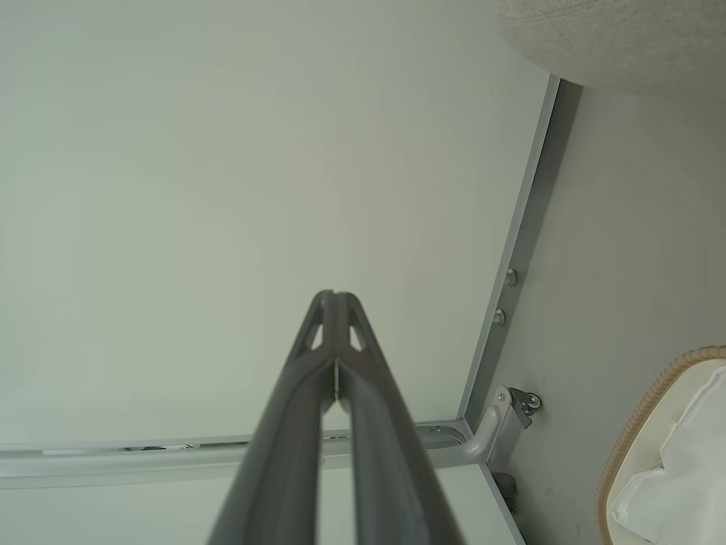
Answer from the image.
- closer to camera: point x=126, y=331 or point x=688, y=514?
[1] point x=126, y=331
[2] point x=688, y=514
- [2]
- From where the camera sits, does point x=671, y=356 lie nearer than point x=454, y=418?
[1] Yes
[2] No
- [1]
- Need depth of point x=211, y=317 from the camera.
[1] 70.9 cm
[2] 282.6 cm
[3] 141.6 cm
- [1]
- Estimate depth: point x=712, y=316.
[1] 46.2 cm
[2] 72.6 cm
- [1]
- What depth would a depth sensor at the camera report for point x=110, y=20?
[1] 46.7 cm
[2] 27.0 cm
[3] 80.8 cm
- [1]
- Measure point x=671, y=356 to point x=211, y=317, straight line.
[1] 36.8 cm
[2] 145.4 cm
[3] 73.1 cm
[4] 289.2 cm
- [3]
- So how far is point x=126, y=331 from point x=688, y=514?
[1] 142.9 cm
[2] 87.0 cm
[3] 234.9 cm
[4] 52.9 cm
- [2]
